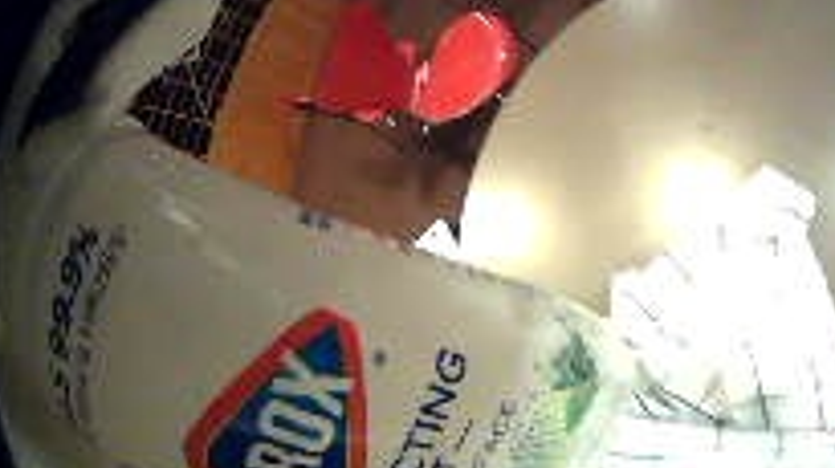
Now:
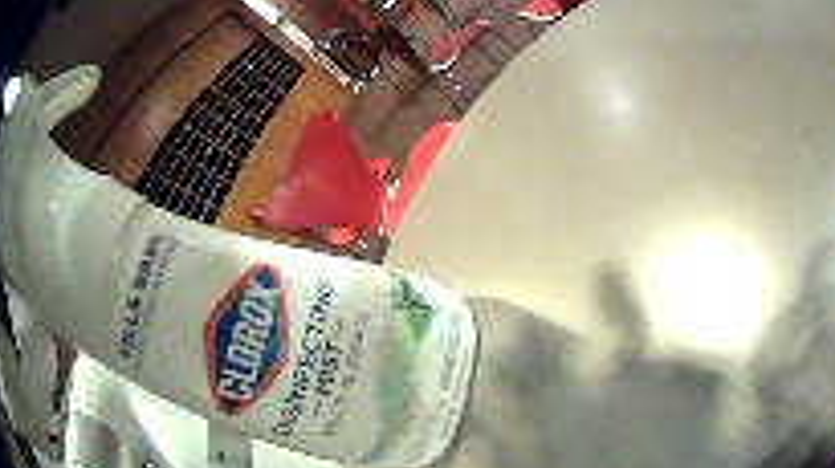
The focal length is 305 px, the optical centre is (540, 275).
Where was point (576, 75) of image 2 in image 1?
[608, 54]
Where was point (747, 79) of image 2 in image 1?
[695, 86]
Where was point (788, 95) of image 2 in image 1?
[710, 101]
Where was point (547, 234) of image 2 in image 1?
[584, 146]
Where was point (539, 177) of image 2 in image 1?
[582, 116]
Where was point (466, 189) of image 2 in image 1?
[539, 112]
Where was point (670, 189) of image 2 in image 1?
[640, 137]
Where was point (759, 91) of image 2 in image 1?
[697, 95]
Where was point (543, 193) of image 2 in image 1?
[584, 125]
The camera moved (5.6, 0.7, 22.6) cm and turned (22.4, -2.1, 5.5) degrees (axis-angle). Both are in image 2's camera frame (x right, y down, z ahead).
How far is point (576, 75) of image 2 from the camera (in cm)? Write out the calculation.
Same point in image 1: (608, 54)
Lens distortion: too large to triangulate
Estimated depth: about 21.5 cm
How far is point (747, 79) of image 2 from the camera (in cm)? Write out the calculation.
Same point in image 1: (695, 86)
Lens distortion: too large to triangulate
Estimated depth: about 14.2 cm
